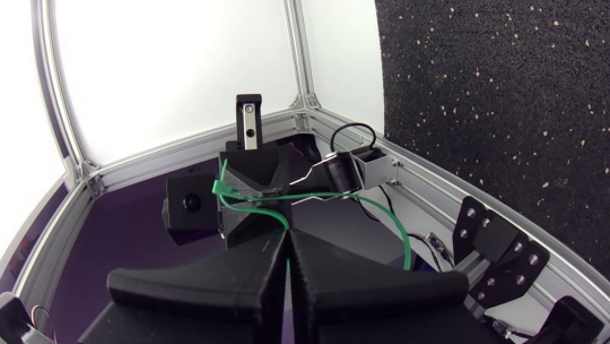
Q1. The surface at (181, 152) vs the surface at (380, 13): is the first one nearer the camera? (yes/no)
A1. no

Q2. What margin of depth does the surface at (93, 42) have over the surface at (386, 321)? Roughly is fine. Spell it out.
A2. seventeen inches

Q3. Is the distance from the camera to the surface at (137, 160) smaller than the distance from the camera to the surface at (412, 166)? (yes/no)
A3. no

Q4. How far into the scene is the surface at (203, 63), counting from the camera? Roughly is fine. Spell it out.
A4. twenty-five inches

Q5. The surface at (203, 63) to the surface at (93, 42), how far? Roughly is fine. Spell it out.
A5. fourteen inches

